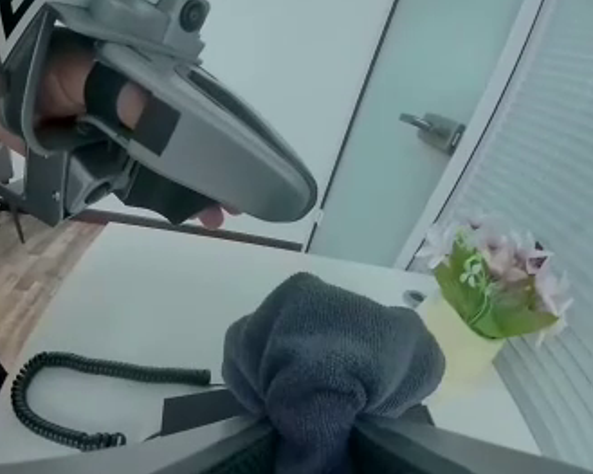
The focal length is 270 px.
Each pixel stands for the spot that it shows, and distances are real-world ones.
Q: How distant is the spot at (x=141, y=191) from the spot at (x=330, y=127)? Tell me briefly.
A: The distance is about 134.5 centimetres.
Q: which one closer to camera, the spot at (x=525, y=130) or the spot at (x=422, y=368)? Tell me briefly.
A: The spot at (x=422, y=368) is nearer.
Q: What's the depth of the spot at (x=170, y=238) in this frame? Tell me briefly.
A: 39.1 centimetres from the camera.
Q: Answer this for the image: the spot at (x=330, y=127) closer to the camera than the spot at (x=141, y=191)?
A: no
